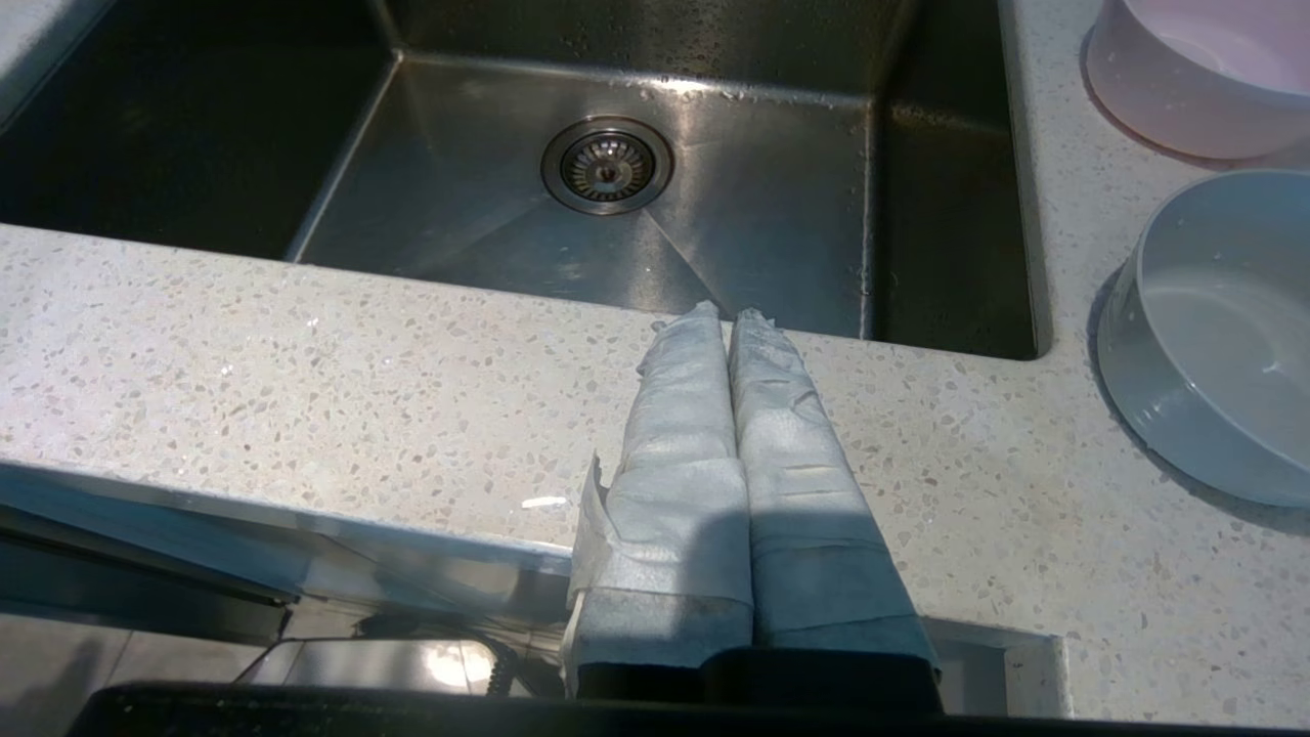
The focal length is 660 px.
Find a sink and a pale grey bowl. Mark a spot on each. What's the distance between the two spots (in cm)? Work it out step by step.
Sink: at (737, 235), depth: about 53.2 cm
Pale grey bowl: at (1218, 328), depth: about 24.6 cm
Difference in the image plane: about 17.4 cm
Depth difference = 53.2 - 24.6 = 28.6 cm
Distance = sqrt(difference in the image plane^2 + depth difference^2) = sqrt(17.4^2 + 28.6^2) = 33.5 cm
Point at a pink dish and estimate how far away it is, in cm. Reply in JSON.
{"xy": [1197, 76], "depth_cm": 26.1}
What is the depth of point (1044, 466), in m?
0.223
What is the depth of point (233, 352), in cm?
24.7
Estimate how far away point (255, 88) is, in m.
0.478
